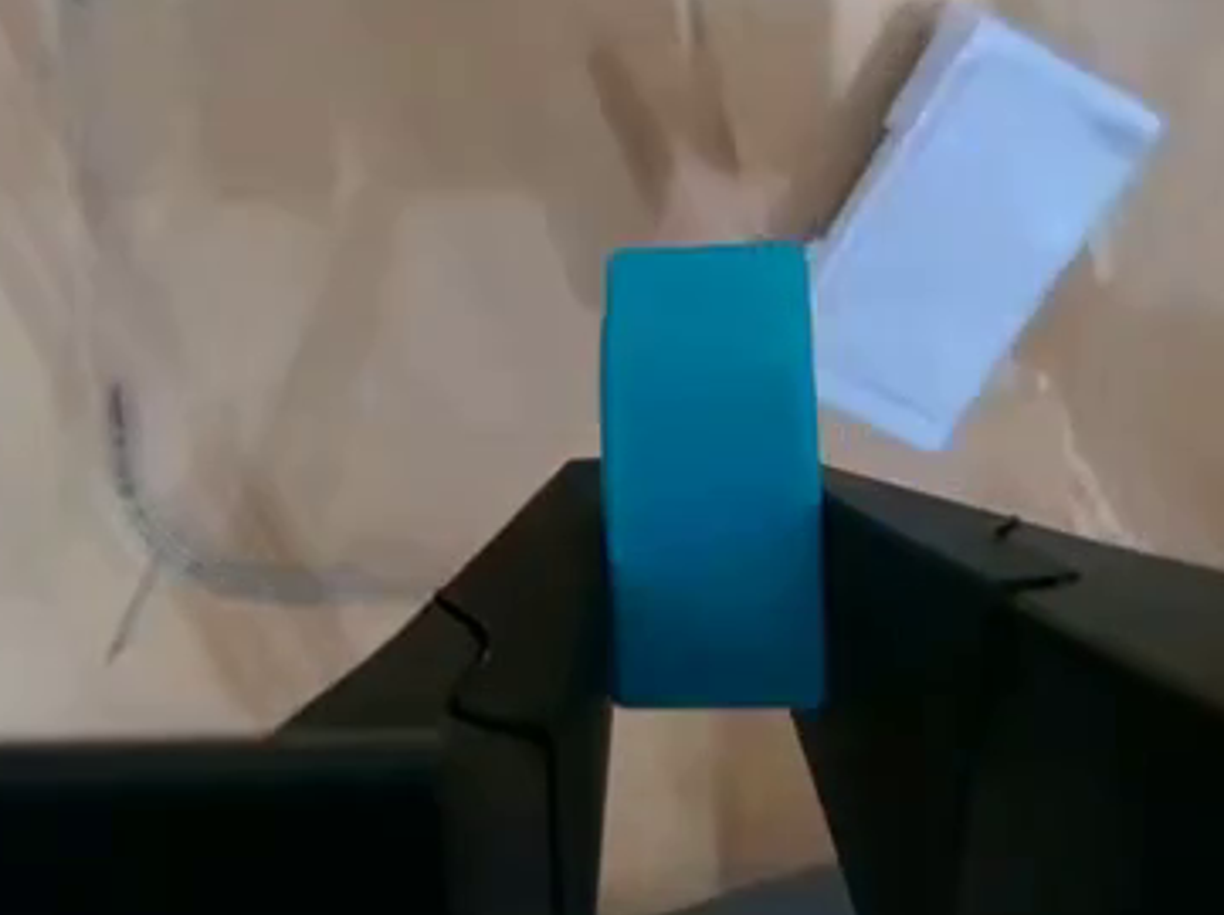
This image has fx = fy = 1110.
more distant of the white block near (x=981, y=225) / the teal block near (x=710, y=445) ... The white block
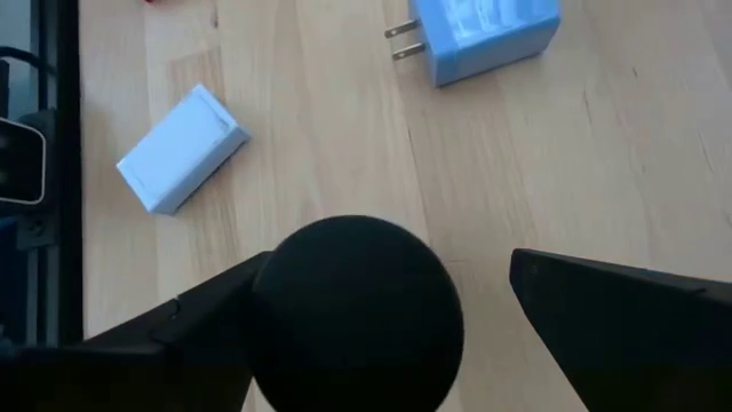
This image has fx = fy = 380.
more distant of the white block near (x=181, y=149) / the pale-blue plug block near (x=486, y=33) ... The white block
